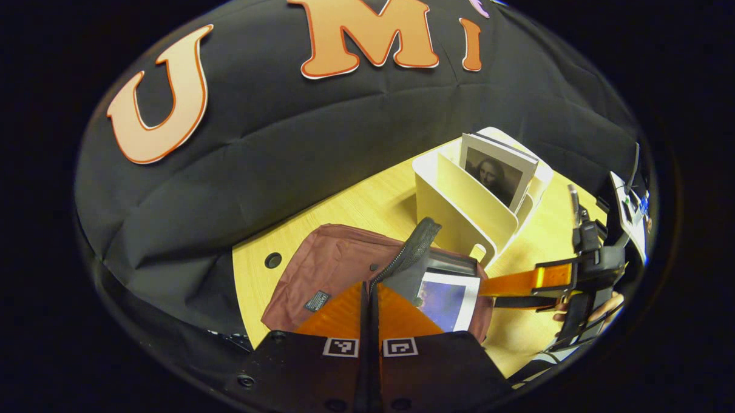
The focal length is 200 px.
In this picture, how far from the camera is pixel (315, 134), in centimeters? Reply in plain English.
Looks like 38.1 cm.
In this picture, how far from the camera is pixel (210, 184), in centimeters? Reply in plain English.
Looks like 30.7 cm.
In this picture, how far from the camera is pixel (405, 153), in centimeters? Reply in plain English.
Looks like 60.5 cm.
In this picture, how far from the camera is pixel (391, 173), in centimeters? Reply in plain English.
Looks like 64.4 cm.
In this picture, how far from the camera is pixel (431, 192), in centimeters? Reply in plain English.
Looks like 34.0 cm.
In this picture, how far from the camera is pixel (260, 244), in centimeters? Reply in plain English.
Looks like 49.5 cm.
